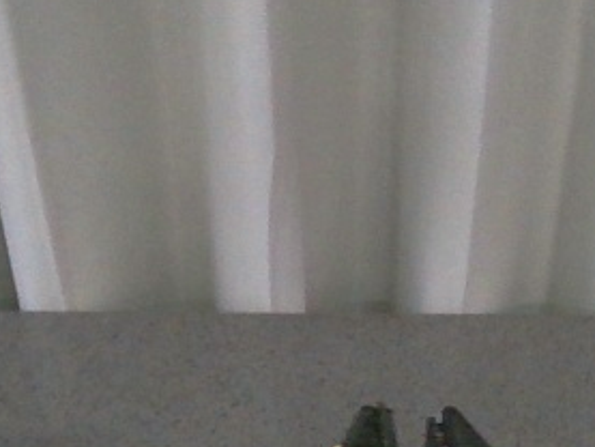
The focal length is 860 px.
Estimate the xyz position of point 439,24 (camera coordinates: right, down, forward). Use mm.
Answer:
(92, -129, 557)

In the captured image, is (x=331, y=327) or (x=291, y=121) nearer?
(x=291, y=121)

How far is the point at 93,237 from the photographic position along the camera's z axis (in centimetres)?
64.6

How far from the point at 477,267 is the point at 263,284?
6.31 inches

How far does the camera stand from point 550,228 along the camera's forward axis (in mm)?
657

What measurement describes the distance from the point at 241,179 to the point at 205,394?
15.1 centimetres

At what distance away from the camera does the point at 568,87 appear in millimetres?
600

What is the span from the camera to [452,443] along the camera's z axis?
90 millimetres

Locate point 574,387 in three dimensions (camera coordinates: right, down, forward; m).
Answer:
(0.183, 0.109, 0.558)

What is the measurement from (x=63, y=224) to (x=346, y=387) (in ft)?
0.781

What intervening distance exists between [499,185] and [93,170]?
29.1cm

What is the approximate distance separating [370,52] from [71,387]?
0.997ft

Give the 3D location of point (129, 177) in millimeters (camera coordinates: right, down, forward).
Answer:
(-125, -34, 642)

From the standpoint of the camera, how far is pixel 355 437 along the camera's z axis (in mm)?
91

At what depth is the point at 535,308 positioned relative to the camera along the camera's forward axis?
0.692 metres

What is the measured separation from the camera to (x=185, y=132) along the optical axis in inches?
24.71

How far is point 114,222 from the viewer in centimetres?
65.0

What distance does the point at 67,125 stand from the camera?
1.948ft

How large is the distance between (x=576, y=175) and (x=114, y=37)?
34.6cm
